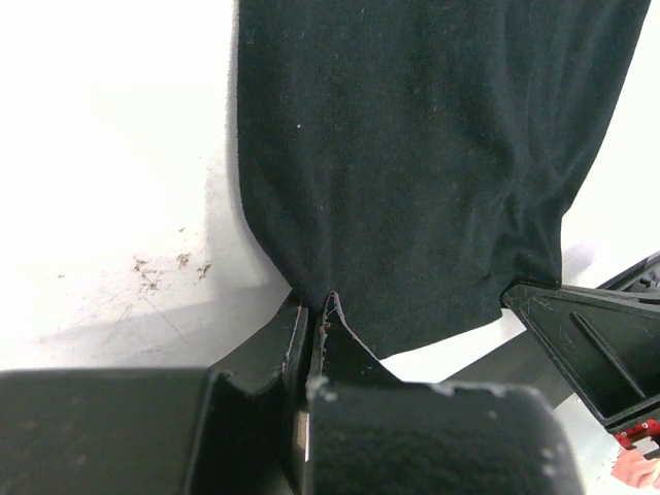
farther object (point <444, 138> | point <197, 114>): point <444, 138>
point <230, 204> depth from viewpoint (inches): 4.8
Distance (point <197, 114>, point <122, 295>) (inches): 2.1
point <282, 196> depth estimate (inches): 5.0
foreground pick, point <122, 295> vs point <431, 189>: point <122, 295>
